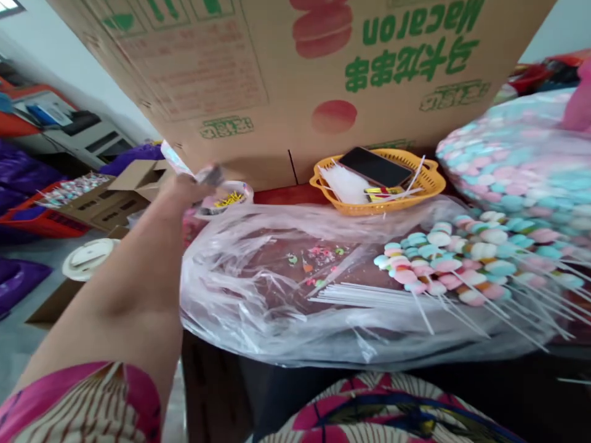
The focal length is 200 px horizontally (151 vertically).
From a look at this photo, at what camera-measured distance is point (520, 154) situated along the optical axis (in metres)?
0.315

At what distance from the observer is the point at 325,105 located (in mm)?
398

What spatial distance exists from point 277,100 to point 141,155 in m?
1.916

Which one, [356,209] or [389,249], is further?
[356,209]

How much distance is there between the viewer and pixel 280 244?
41.0cm

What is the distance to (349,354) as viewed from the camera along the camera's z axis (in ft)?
0.849

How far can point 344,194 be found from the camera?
17.35 inches

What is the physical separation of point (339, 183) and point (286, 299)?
0.338m

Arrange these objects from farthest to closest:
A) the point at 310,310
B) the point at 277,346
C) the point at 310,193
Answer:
1. the point at 310,193
2. the point at 310,310
3. the point at 277,346

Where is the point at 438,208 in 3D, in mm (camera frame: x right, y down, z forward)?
(270, -33, 370)

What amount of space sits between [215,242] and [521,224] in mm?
506

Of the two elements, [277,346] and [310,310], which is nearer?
[277,346]

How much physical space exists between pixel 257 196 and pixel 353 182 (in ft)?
0.827

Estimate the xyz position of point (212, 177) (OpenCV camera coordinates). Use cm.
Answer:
(-17.0, -11.9, 40.2)

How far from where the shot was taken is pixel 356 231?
0.339 metres

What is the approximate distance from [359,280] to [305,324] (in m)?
0.130

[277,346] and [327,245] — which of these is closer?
[277,346]

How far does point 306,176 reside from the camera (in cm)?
54.6

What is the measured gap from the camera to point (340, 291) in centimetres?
32.2

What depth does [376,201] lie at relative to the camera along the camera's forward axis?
1.368 feet

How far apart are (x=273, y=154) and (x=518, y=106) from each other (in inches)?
21.29

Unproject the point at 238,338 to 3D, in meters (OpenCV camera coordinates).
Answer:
(-0.080, 0.217, 0.272)

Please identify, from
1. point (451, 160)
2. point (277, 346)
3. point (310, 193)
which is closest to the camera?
point (277, 346)
